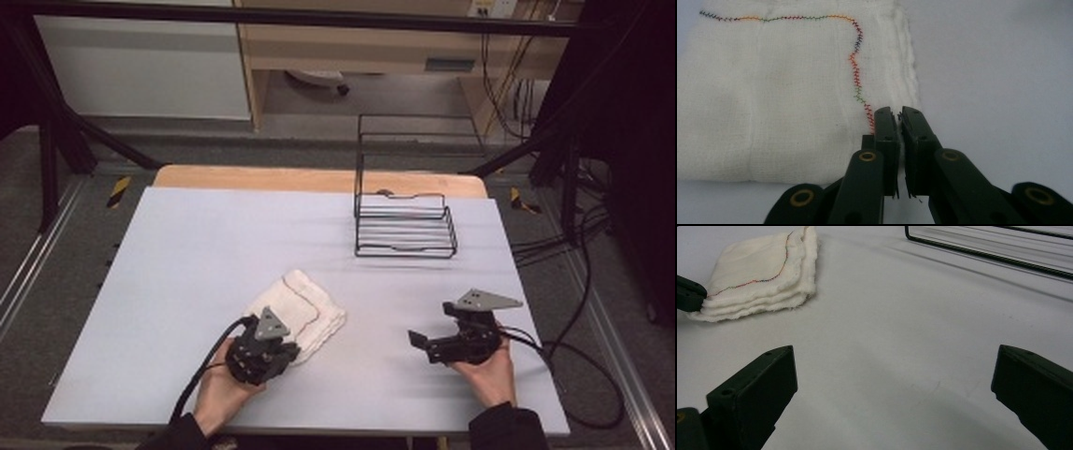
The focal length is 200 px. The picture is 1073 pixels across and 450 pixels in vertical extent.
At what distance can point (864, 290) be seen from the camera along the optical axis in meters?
0.204

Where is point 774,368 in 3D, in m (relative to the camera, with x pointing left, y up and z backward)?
(0.036, -0.011, -0.074)

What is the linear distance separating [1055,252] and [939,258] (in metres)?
0.103

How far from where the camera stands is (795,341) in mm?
179

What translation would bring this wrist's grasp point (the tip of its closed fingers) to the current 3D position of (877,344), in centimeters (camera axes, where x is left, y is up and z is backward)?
(0.7, 0.2, -4.9)

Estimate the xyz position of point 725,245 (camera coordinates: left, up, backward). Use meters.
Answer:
(0.247, 0.153, -0.333)

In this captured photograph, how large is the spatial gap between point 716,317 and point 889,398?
199mm

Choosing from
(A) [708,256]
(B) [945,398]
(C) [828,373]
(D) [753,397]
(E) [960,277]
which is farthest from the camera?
(A) [708,256]

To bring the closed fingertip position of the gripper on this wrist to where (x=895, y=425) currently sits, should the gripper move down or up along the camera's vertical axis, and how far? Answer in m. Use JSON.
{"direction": "down", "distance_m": 0.047}

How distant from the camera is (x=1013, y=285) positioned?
174mm

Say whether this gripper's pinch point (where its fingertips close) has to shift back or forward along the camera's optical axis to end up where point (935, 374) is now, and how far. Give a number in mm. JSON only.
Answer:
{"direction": "forward", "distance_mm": 26}

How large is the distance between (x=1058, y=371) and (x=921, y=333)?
98 millimetres

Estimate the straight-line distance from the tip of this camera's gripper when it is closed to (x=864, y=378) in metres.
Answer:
0.043

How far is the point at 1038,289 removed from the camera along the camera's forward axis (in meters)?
0.167

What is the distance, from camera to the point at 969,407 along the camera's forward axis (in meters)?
0.122

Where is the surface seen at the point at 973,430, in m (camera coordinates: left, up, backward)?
(-0.056, -0.053, -0.114)

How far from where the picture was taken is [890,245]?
0.805ft

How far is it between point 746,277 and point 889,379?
0.203 meters

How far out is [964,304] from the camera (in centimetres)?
17.1

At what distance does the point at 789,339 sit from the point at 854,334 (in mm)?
59

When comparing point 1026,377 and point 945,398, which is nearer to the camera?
point 1026,377

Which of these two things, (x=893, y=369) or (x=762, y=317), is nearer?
(x=893, y=369)

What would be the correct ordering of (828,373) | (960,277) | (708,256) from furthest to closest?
(708,256) > (960,277) > (828,373)

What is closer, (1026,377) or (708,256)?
(1026,377)

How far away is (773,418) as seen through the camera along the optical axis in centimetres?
7.3

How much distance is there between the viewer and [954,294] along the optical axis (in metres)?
0.180
